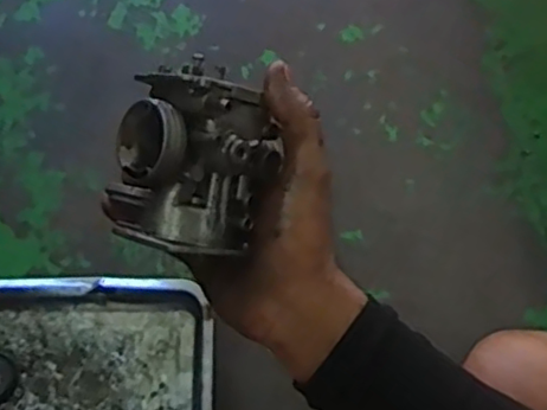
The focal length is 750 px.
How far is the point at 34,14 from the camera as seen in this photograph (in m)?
1.061

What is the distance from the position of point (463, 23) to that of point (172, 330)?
602mm

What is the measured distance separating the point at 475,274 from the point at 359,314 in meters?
0.587

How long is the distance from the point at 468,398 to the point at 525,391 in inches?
2.87

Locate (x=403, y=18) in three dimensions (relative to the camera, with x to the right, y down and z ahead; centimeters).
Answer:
(18.7, -26.9, 108.0)

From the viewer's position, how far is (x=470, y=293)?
923 millimetres

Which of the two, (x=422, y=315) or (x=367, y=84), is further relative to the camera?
(x=367, y=84)

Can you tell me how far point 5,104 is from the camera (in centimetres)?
100.5

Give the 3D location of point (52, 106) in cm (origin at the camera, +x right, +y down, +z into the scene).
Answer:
(-29.7, -13.3, 100.4)

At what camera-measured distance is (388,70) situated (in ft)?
3.410

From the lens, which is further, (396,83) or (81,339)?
(396,83)

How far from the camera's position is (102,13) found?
1.064m

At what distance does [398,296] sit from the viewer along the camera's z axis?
925mm

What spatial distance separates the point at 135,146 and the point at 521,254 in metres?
0.679

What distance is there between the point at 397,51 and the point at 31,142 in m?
0.518

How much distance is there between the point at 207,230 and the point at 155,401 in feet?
1.675

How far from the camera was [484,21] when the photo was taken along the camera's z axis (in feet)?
3.536

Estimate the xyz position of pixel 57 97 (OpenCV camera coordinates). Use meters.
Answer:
(-0.292, -0.145, 1.007)

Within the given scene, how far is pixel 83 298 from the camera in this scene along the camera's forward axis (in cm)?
86.6

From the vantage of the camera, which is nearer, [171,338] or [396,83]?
[171,338]

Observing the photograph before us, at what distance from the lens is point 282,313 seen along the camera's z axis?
39.0cm
